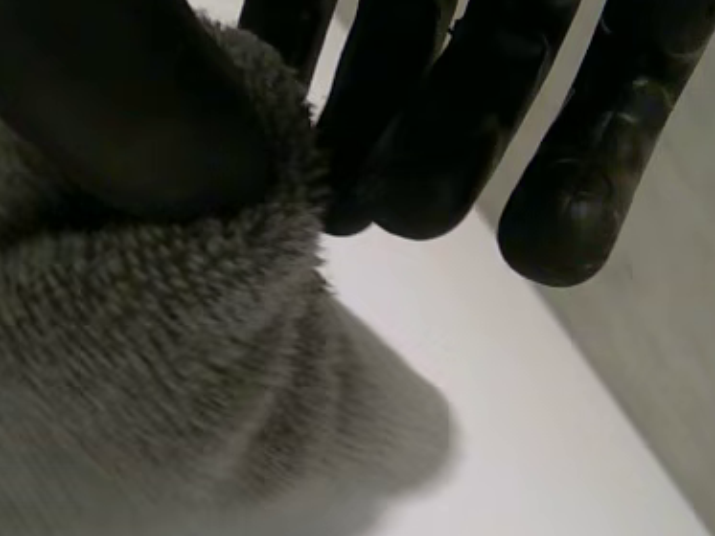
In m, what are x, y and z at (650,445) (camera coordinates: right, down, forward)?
(0.254, 0.154, 0.663)

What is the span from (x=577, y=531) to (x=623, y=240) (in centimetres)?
29.2

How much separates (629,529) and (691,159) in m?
0.309

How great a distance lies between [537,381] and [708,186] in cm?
22.5

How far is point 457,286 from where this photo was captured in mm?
575

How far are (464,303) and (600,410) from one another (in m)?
0.168

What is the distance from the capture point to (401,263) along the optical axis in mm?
534

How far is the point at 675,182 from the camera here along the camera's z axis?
64.8cm

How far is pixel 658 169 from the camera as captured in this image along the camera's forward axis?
654 millimetres

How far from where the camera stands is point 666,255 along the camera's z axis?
2.147 feet

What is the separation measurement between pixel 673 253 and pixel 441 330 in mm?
257

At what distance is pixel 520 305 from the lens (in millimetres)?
651

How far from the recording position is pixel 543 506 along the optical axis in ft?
1.506

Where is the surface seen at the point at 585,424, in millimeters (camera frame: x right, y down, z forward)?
(176, 121, 590)

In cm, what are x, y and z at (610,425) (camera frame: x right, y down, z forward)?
(20.6, 13.0, 62.5)

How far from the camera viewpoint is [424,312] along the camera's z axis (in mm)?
514

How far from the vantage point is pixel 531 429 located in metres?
0.514
